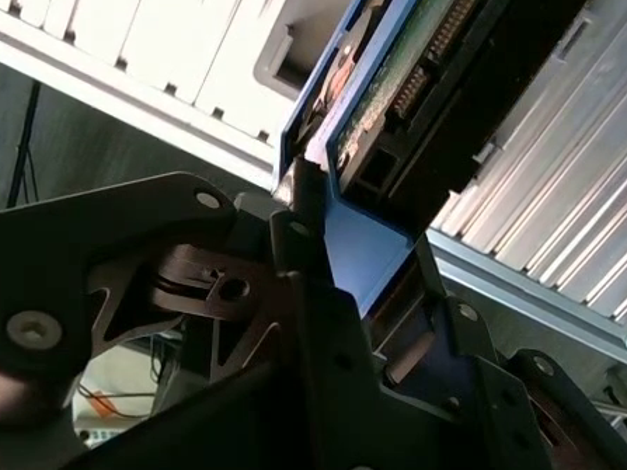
For this image, is the surface at x=616, y=382 less than 100 inches away from the camera? (Y/N) Y
For this image, is the disk at x=428, y=55 less than 7 inches away from the camera? (Y/N) Y
For this image, is the surface at x=617, y=6 less than 30 inches away from the camera? (Y/N) Y
For this image, is the surface at x=187, y=4 less than 30 inches away from the camera? (Y/N) Y
For this image, is the surface at x=449, y=306 less than 10 inches away from the camera? (Y/N) Y
For this image, is the surface at x=358, y=184 less than 2 inches away from the camera? (Y/N) N
Please tell me the depth of the surface at x=3, y=177 as seen from the camera. Answer in inches. around 49.8 inches
